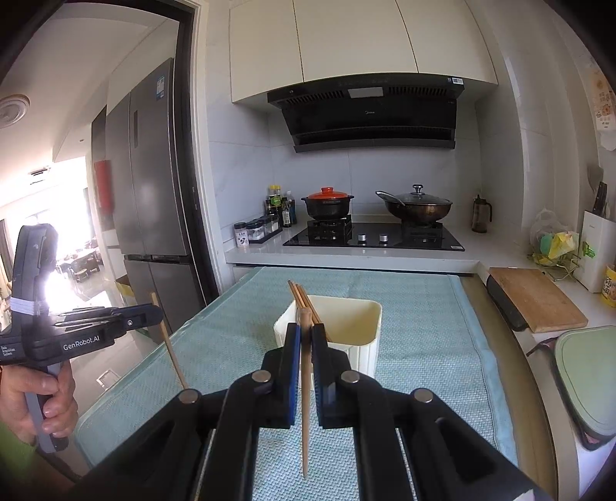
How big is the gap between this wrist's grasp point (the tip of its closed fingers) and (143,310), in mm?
163

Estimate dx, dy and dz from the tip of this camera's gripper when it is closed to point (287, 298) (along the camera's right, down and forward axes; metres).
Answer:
(-0.052, 0.060, 0.580)

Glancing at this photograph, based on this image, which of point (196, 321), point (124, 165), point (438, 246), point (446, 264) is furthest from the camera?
point (124, 165)

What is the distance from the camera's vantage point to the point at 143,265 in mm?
1252

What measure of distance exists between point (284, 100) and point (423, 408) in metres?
1.192

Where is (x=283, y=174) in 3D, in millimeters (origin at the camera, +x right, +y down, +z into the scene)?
(-126, -569, 1388)

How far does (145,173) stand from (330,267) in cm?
106.6

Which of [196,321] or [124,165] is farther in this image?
[124,165]

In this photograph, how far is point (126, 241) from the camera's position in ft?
4.144

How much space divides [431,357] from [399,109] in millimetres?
1073

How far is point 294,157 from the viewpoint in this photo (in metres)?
1.327

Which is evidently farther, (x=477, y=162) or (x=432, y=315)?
(x=477, y=162)

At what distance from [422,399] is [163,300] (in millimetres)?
1538

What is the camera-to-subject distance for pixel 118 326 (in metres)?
0.146

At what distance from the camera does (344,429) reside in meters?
0.296

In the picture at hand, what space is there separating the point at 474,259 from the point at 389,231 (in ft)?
1.528

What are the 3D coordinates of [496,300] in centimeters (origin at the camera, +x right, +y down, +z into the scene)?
(52.9, 9.1, 48.7)

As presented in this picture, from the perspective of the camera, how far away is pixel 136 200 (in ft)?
3.535

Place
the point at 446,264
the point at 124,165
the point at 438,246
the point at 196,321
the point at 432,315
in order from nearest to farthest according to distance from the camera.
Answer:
the point at 432,315
the point at 196,321
the point at 446,264
the point at 438,246
the point at 124,165

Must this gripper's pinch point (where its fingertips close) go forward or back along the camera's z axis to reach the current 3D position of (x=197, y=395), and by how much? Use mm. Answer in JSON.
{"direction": "back", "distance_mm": 62}

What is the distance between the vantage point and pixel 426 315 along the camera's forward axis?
546 millimetres

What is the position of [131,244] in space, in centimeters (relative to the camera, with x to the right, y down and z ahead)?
(-112.5, -14.8, 124.1)

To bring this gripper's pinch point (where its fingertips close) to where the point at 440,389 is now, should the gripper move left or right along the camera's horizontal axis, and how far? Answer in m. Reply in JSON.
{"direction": "right", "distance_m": 0.243}

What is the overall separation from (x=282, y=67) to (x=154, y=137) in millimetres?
700

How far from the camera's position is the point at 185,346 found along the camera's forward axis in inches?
20.35

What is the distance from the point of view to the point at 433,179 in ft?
3.621

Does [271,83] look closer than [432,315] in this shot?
No
